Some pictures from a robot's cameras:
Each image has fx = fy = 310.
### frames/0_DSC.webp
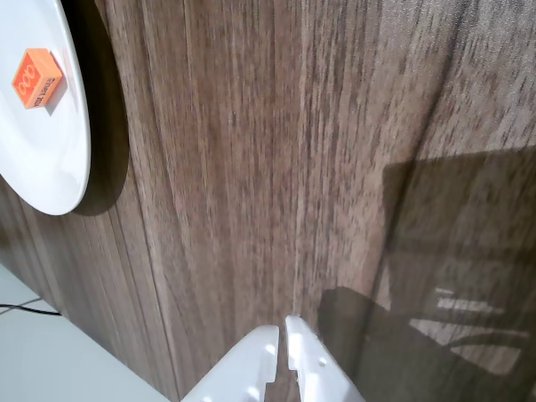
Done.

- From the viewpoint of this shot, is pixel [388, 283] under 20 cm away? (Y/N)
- Y
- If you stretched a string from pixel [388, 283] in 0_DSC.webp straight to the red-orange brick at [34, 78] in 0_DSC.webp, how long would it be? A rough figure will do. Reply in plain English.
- The distance separating pixel [388, 283] in 0_DSC.webp and the red-orange brick at [34, 78] in 0_DSC.webp is roughly 21 cm.
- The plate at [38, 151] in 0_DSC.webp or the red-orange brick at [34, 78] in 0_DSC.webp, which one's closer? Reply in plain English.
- The nearer to the camera, of the red-orange brick at [34, 78] in 0_DSC.webp and the plate at [38, 151] in 0_DSC.webp, is the red-orange brick.
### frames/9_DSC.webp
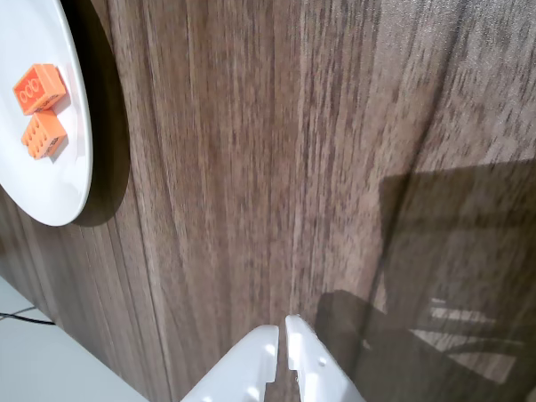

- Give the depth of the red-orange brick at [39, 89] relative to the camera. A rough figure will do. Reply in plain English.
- The red-orange brick at [39, 89] has a depth from the camera of 17 cm.
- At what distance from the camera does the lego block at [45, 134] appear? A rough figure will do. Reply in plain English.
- The distance from the camera to the lego block at [45, 134] is 19 cm.
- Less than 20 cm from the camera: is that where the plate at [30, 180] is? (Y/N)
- N
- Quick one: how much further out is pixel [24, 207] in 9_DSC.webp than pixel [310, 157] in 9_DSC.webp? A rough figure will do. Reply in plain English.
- How much farther pixel [24, 207] in 9_DSC.webp is than pixel [310, 157] in 9_DSC.webp from the camera: 12 cm.
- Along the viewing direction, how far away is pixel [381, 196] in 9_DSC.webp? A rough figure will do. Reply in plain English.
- Pixel [381, 196] in 9_DSC.webp has a depth from the camera of 11 cm.
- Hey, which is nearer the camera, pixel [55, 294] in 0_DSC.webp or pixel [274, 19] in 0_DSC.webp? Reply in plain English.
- The nearer to the camera, of pixel [55, 294] in 0_DSC.webp and pixel [274, 19] in 0_DSC.webp, is pixel [274, 19] in 0_DSC.webp.
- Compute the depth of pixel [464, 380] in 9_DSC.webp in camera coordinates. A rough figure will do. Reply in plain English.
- In camera coordinates, pixel [464, 380] in 9_DSC.webp has a depth of 12 cm.
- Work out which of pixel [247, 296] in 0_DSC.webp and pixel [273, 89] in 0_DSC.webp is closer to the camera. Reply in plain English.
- Of pixel [247, 296] in 0_DSC.webp and pixel [273, 89] in 0_DSC.webp, the one in front from the camera's view is pixel [273, 89] in 0_DSC.webp.
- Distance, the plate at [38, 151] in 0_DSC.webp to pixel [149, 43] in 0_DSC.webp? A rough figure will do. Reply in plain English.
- As the crow flies, the plate at [38, 151] in 0_DSC.webp to pixel [149, 43] in 0_DSC.webp is 16 cm.
